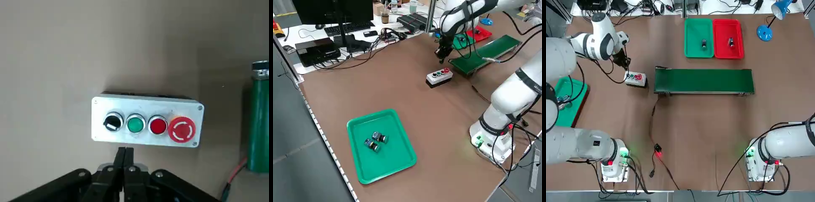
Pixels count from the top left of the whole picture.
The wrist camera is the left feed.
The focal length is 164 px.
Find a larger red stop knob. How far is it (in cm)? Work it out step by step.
Position in the image: (181, 130)
Endpoints: (168, 129), (195, 129)
Span in pixels = 195 - 168 = 27 px
Real span: about 3.9 cm
Distance = focal length * real span / span in pixels = 164 * 3.9 / 27 = 23.7 cm
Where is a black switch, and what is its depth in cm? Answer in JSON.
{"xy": [112, 122], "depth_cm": 23.8}
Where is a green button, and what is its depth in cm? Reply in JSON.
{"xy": [135, 124], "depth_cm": 23.9}
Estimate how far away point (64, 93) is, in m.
0.310
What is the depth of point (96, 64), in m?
0.299
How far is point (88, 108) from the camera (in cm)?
31.5
